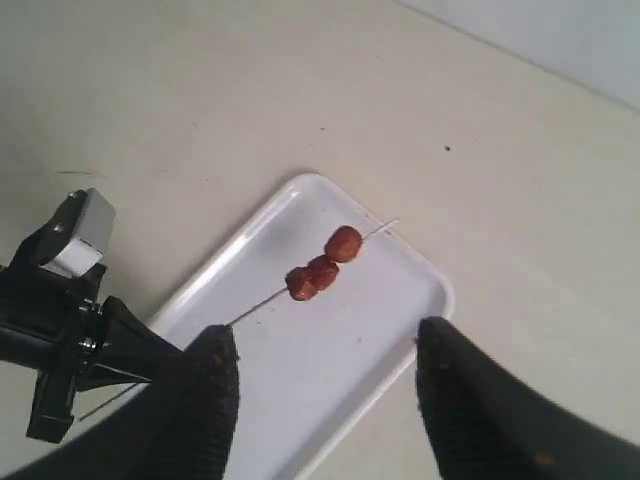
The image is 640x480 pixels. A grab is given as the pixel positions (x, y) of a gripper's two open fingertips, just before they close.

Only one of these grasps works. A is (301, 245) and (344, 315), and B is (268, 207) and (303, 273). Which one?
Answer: A

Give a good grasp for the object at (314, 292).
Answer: [[310, 250], [350, 288]]

